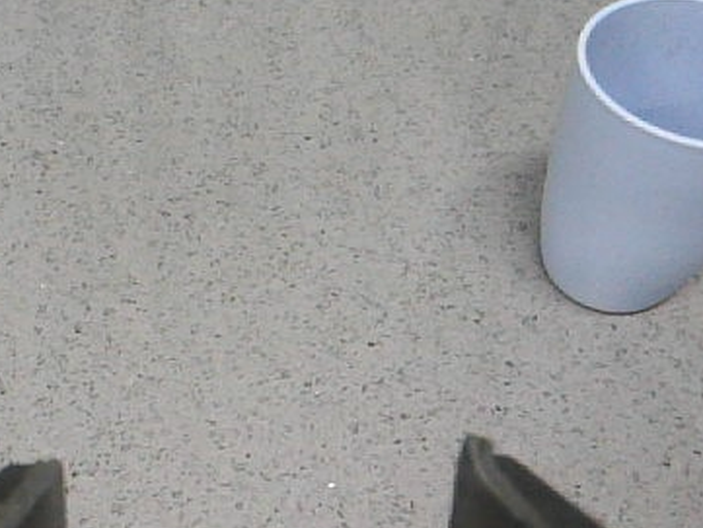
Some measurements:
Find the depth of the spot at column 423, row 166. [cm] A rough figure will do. About 44 centimeters.
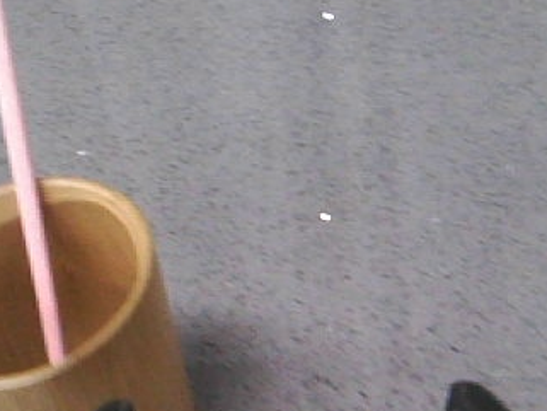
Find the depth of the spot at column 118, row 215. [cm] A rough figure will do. About 28 centimeters.
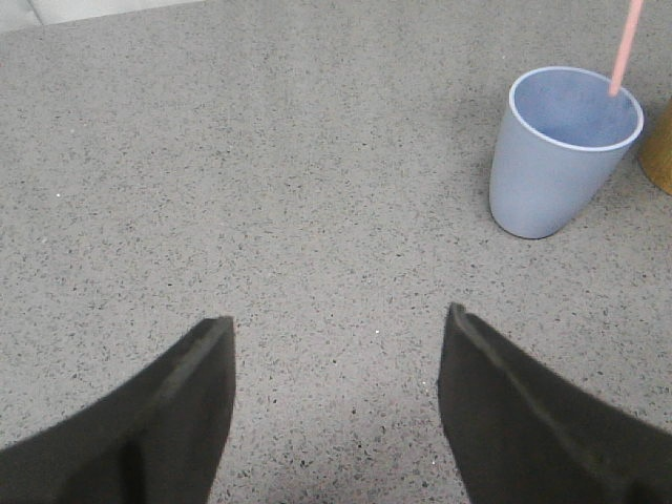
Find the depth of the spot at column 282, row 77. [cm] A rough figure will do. About 50 centimeters.
